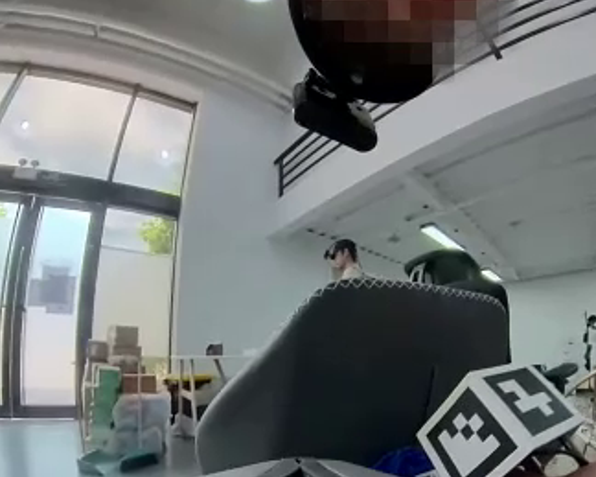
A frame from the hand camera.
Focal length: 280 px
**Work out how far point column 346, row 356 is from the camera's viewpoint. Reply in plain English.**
It's 0.7 ft away.

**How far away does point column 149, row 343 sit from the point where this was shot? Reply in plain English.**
9.1 ft from the camera.

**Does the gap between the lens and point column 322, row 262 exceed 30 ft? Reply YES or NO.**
NO

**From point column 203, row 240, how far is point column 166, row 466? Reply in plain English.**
Estimated: 8.3 ft.

